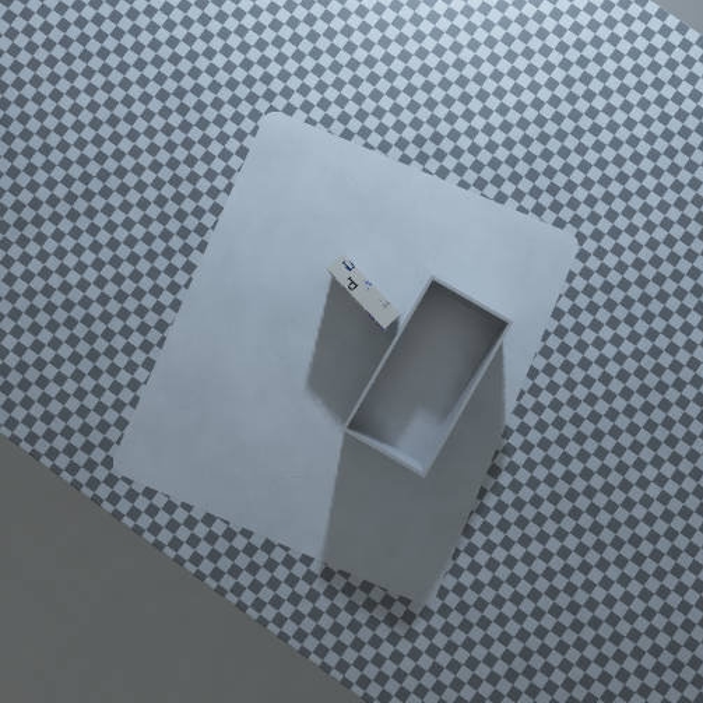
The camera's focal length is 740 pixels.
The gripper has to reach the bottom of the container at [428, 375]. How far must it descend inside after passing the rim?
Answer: Approx. 2.4 inches
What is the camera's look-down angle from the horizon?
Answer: Approx. 87°
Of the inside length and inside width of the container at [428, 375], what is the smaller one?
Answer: Approx. 3.1 inches
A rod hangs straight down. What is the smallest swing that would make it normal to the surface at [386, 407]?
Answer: Approx. 0°
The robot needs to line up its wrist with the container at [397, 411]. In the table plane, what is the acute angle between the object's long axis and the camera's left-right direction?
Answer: Approx. 60°
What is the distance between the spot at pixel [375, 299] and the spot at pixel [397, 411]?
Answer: Approx. 4.8 inches
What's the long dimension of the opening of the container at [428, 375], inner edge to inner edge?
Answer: Approx. 6.2 inches
